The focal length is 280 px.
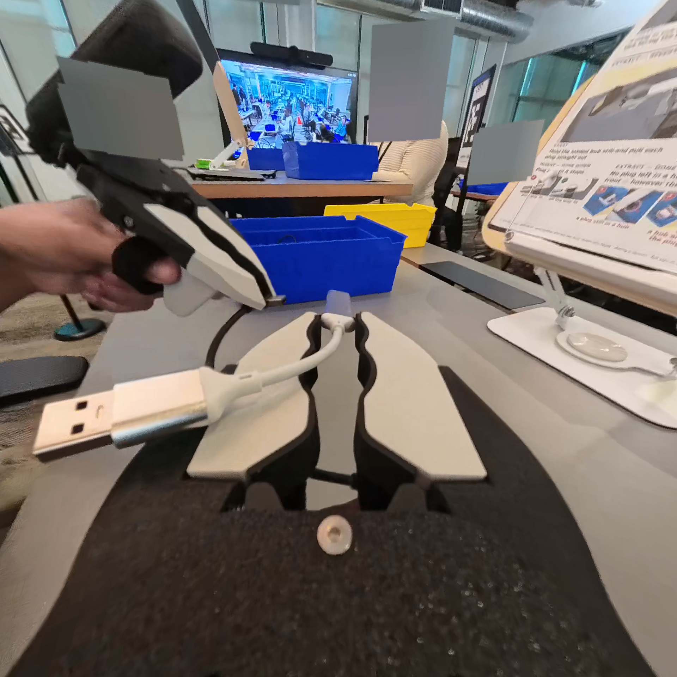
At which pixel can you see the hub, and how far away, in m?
(339, 304), 0.154 m

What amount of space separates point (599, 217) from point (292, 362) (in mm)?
366

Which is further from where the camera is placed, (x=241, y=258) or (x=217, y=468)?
(x=241, y=258)

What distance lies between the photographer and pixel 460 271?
2.118 feet

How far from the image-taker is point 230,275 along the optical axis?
7.49 inches

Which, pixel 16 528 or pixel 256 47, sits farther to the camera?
pixel 256 47

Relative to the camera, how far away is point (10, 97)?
3.31 meters

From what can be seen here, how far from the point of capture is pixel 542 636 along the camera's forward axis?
0.04m

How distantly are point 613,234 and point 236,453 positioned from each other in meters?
0.38

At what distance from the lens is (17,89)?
10.869 ft

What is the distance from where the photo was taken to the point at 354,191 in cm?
82.0

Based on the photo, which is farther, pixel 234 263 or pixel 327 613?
pixel 234 263

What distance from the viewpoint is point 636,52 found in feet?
1.01

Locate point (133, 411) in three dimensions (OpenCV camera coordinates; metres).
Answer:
(-0.044, 0.016, 0.061)

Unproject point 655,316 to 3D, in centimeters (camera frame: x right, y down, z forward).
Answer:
(187.2, -13.0, 167.8)

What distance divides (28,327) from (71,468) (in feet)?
7.66

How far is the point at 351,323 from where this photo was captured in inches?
5.07

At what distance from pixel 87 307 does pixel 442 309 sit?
8.262 feet
